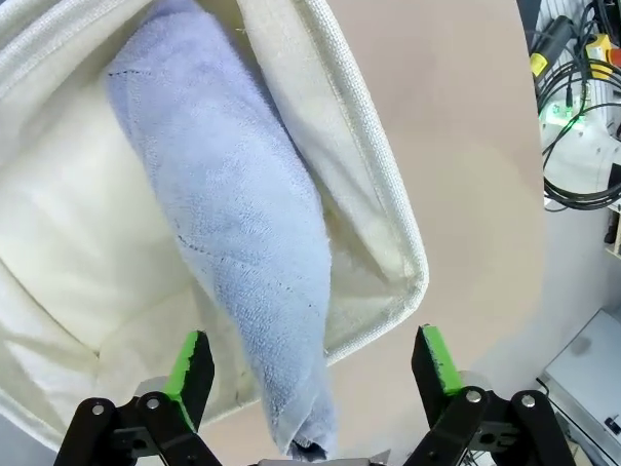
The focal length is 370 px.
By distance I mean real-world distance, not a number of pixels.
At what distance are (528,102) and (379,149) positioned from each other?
12.53 inches

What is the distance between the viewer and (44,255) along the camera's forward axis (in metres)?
0.24

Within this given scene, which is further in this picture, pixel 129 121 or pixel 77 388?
pixel 77 388

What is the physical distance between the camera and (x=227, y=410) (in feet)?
0.67

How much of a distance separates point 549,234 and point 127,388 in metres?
2.41

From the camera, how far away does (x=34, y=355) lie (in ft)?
0.73

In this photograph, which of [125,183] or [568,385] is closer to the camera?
[125,183]

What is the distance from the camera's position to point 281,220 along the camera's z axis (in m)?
0.17

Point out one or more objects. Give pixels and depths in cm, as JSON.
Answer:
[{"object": "lavender towel", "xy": [234, 224], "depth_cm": 16.2}]

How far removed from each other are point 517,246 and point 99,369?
0.51 meters

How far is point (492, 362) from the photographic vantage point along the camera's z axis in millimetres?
2426

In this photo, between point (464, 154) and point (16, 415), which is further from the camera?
point (464, 154)

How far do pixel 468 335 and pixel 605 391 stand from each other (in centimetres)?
361.2

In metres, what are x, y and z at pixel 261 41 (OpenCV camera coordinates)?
(-0.022, -0.089, 0.156)

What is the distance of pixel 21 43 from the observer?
94 millimetres

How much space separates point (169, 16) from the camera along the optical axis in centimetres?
17.4

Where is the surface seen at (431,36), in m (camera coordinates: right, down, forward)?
(0.108, -0.174, 0.286)

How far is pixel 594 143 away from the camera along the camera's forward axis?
47.0 cm
